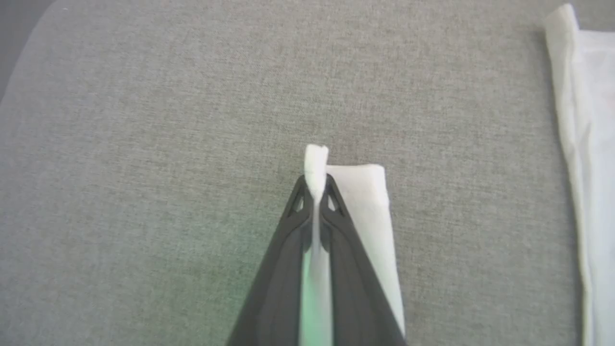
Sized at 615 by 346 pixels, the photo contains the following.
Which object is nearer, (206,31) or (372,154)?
(372,154)

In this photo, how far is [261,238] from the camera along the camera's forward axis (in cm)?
12.5

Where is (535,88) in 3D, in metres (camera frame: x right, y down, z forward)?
(0.126, -0.042, 0.124)

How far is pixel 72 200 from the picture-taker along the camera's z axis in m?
0.150

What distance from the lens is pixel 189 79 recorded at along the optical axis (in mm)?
157

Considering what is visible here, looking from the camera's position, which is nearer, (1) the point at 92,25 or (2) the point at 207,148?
(2) the point at 207,148

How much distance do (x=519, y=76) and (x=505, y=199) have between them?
7.1cm

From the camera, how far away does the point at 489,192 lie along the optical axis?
0.376 feet

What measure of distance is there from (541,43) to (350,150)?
13.0 centimetres

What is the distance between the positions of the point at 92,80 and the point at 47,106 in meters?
0.043

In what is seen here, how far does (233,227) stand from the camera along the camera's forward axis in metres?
0.129

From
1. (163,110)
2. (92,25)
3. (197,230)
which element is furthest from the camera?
(92,25)

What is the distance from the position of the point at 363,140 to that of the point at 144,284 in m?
0.147

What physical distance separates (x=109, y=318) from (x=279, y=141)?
14.1 cm

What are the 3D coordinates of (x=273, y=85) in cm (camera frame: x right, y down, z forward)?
(-2.0, -4.9, 14.7)

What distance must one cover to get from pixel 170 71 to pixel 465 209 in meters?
0.198

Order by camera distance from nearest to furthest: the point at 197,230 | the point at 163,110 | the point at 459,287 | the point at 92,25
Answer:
1. the point at 459,287
2. the point at 197,230
3. the point at 163,110
4. the point at 92,25

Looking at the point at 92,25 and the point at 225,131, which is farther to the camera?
the point at 92,25

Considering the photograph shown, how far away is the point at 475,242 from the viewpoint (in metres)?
0.110

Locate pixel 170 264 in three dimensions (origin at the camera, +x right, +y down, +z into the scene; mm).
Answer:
(-75, 55, 130)

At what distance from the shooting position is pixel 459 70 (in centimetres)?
13.3

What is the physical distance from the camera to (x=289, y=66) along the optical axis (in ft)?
0.487

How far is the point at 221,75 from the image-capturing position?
0.154m
